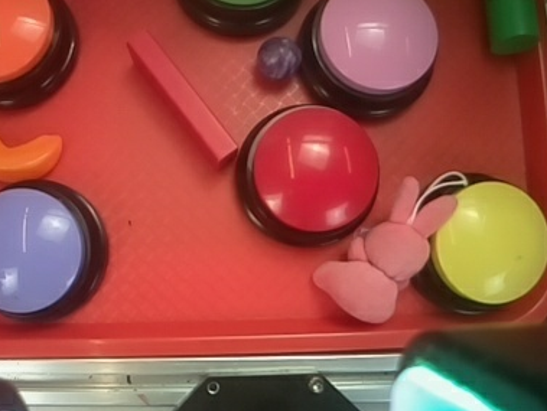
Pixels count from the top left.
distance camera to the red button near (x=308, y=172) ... 27 centimeters.
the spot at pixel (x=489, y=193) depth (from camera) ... 28 centimeters.
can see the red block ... 1.
